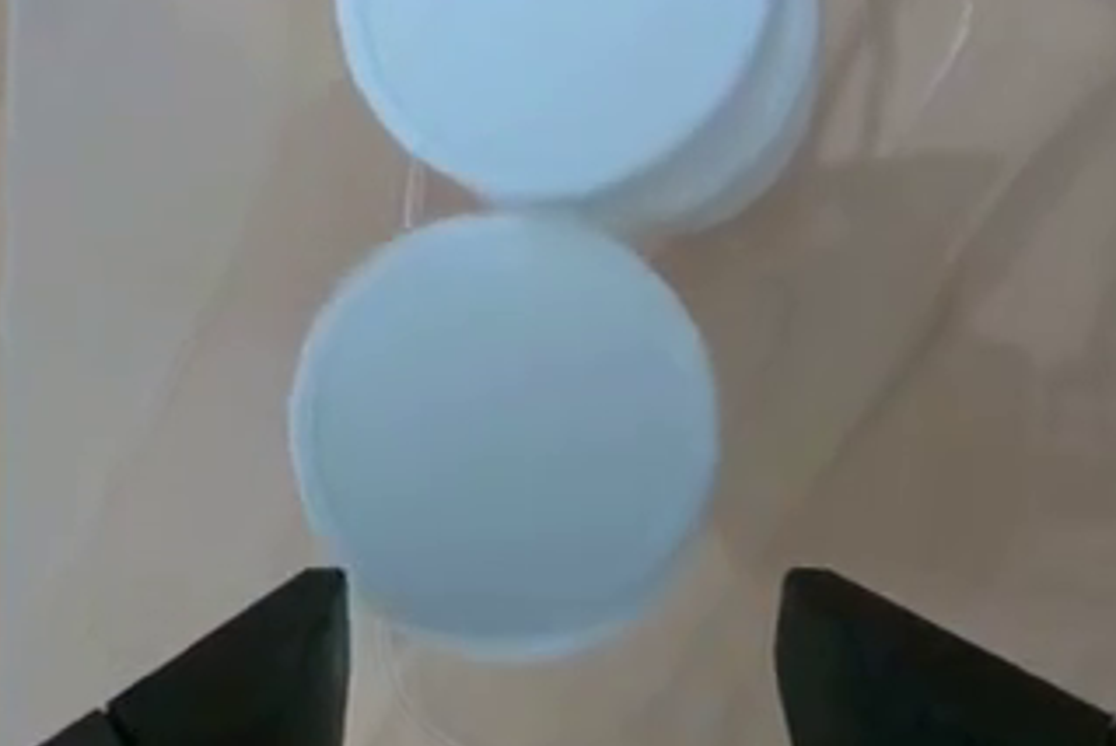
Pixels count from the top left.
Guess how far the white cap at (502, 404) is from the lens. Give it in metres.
0.10
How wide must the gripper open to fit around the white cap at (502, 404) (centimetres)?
4
